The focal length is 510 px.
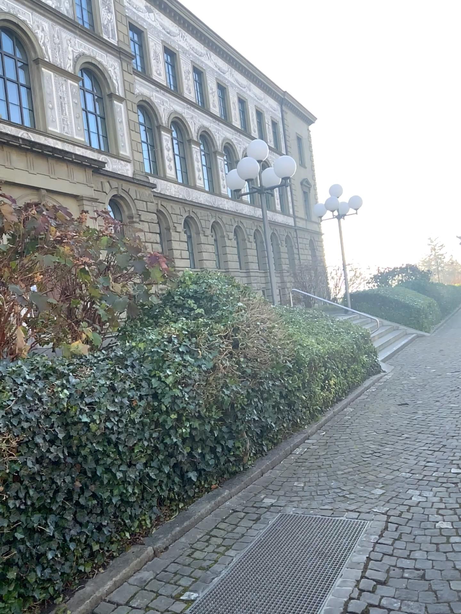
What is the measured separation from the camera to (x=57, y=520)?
112 inches

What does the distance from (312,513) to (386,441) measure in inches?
63.5

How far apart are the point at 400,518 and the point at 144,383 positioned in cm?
200

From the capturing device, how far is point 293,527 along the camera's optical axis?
11.2ft

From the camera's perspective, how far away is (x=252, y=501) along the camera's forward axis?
3.94 metres

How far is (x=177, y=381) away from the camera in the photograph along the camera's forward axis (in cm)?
416

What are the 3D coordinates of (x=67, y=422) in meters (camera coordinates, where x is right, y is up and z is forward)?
(-0.97, -0.73, 3.06)

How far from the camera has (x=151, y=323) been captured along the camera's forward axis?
458 centimetres

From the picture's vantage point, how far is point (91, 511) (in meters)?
3.09

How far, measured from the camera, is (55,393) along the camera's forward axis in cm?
308

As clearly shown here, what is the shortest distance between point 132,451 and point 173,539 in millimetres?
636

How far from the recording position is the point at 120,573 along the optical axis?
2.98 meters

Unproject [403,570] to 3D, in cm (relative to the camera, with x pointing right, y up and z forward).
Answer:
(95, -148, 278)

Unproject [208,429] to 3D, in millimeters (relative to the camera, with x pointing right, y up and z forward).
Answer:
(-178, -1121, 4422)

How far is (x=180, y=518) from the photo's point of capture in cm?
364

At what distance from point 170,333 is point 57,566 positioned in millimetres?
1918
